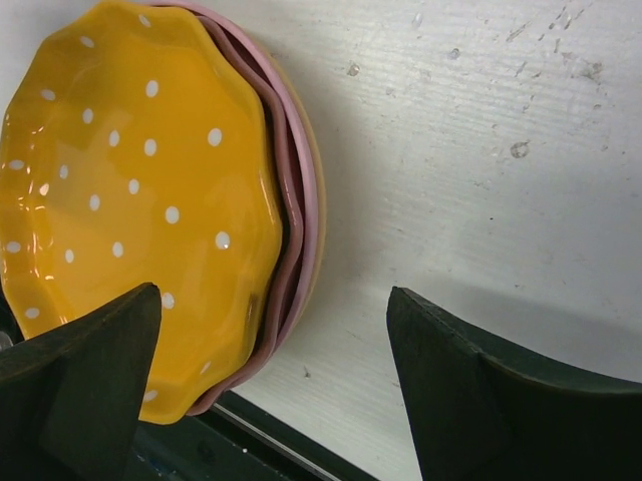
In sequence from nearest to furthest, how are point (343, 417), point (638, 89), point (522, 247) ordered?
point (638, 89) → point (522, 247) → point (343, 417)

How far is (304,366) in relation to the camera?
0.238 meters

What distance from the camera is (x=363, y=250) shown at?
212 millimetres

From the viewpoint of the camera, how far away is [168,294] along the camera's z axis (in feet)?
0.656

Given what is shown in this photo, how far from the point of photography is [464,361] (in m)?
0.092

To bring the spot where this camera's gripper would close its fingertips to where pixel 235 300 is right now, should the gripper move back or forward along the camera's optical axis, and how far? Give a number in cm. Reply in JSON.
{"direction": "forward", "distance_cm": 2.9}

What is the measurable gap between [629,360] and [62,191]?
277 millimetres

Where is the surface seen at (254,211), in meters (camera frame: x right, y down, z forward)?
(-0.027, -0.012, 0.174)

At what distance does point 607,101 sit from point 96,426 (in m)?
0.189

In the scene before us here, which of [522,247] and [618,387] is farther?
[522,247]

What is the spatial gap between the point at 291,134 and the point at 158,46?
0.081 m

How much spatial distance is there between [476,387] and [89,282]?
0.682 ft

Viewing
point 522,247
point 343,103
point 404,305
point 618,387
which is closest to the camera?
point 618,387

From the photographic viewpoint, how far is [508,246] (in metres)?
0.184

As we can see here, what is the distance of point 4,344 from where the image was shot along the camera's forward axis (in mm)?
367

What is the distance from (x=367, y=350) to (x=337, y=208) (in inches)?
2.83

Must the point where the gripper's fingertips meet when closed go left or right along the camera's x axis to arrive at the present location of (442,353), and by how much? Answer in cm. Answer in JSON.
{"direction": "right", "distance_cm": 4.4}

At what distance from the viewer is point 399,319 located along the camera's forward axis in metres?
0.137

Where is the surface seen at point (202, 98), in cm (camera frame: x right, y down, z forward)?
(-5.1, -6.1, 18.4)

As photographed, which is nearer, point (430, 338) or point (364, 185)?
point (430, 338)

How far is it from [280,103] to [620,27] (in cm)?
12.0

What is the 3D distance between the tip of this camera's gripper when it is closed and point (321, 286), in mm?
78

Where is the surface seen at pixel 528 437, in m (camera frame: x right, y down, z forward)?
(0.032, 0.030, 0.070)

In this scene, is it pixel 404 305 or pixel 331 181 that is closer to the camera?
pixel 404 305

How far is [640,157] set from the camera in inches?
6.34

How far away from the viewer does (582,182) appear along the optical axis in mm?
169

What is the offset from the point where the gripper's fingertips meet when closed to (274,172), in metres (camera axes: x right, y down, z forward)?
(-0.001, -0.044, 0.018)
